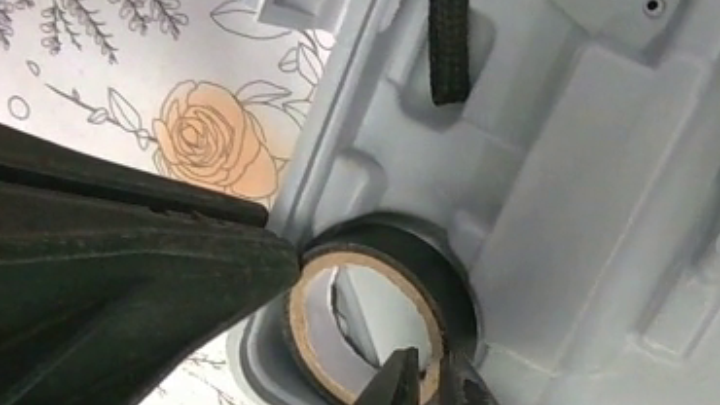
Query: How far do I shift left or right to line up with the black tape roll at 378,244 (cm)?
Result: Left 1.0 cm
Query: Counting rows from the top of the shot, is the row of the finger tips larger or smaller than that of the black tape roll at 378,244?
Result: Larger
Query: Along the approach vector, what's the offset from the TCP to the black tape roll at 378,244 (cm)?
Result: 2.1 cm
